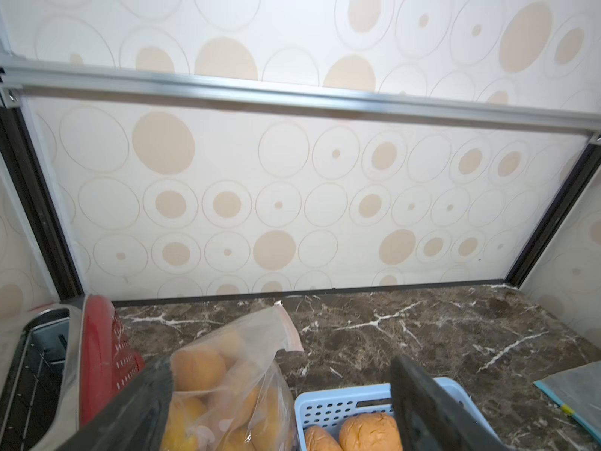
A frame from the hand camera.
The camera sees the surface at column 204, row 152 at a depth of 46cm.
The surface at column 509, row 282 is at a depth of 85cm.
The distance between the lens and the surface at column 43, row 222 is 41cm.
The surface at column 228, row 141 is at a depth of 47cm.
